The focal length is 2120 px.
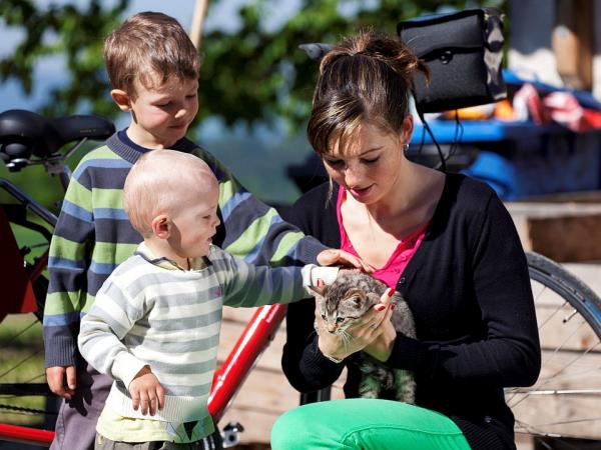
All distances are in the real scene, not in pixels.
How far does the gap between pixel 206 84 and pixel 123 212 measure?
1232 centimetres

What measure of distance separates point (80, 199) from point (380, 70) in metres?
0.78

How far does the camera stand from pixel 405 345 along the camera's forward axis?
4.35 m

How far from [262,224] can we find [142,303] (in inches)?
28.4

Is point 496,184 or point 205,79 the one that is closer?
point 496,184

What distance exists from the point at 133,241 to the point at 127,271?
18.6 inches

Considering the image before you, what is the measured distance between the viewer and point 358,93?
435 centimetres

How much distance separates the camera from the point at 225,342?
23.9ft

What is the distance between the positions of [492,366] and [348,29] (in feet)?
37.1

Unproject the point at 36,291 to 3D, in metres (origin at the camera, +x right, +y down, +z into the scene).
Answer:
(-0.73, 0.19, 5.89)

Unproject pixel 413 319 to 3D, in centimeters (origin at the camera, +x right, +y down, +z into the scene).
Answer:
(24, 20, 453)

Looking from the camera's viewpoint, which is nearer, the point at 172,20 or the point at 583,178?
the point at 172,20

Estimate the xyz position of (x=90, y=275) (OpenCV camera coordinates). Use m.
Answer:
(-0.47, 0.11, 4.72)

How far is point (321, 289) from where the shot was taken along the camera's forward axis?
433 centimetres

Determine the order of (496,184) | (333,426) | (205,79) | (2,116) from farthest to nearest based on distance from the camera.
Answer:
(205,79)
(496,184)
(2,116)
(333,426)

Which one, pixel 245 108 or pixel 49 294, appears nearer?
pixel 49 294

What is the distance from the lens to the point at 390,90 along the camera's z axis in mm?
4390

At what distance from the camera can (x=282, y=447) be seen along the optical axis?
440cm

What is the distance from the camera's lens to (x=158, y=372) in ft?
13.8

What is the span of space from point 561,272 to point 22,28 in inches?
475

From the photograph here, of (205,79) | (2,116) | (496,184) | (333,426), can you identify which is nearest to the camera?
(333,426)

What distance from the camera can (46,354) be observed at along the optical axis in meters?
4.80

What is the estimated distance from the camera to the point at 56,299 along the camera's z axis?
15.7 feet
